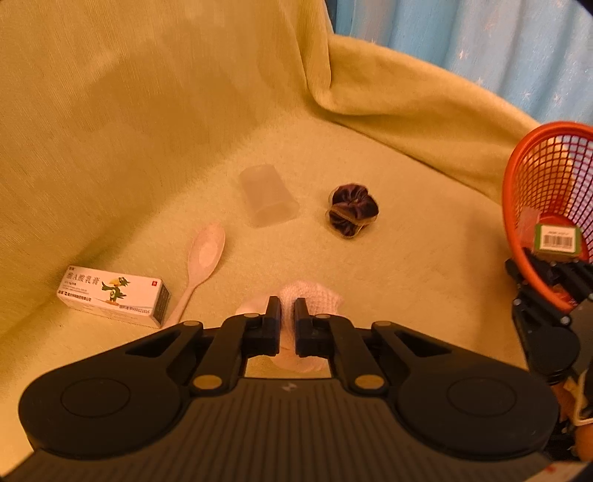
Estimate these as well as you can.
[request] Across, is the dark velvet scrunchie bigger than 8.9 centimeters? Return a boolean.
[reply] false
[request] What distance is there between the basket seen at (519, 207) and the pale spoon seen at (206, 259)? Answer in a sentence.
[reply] I'd say 37.0 centimeters.
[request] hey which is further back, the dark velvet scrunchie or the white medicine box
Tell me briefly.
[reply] Farther: the dark velvet scrunchie
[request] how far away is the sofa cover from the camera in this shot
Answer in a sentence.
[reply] That's 24.1 centimeters.
